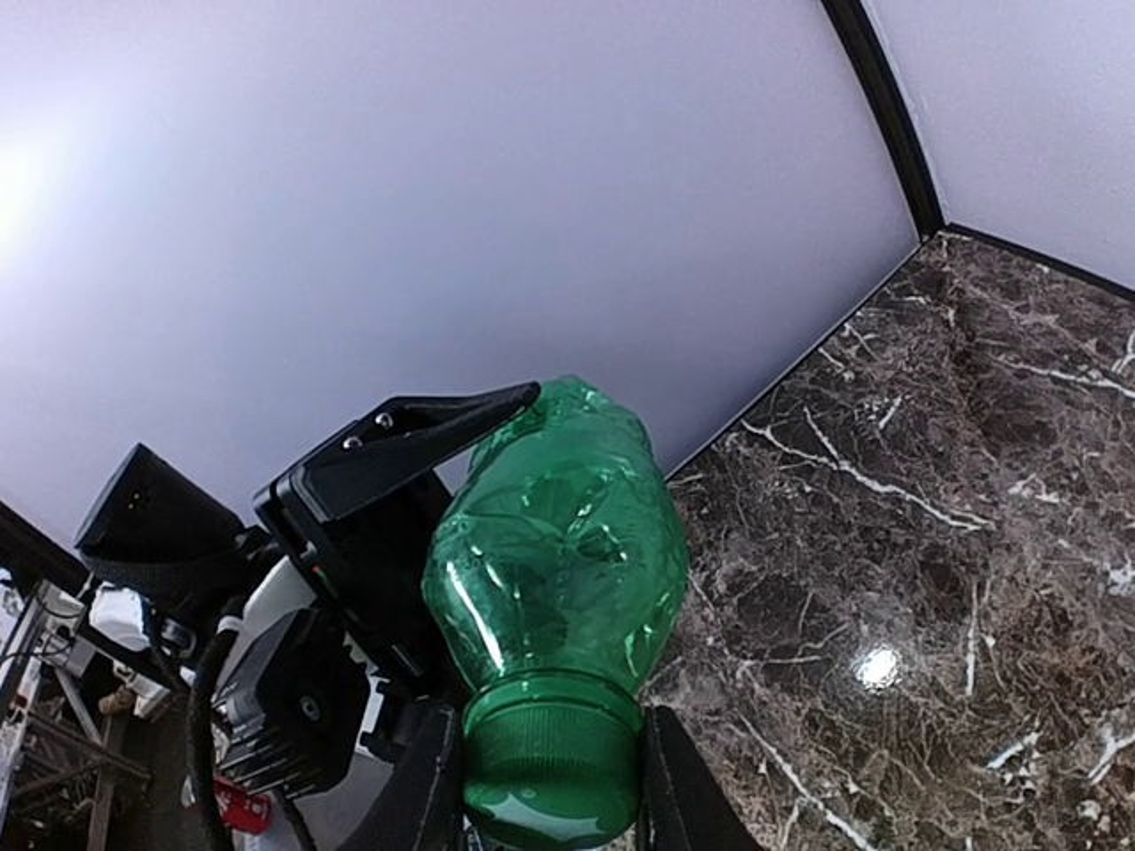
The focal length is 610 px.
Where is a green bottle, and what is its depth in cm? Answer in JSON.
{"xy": [554, 585], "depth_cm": 11.5}
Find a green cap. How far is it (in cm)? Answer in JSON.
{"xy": [554, 780], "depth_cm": 8.0}
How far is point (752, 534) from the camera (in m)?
0.524
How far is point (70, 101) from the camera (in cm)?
33.5
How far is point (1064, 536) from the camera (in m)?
0.331
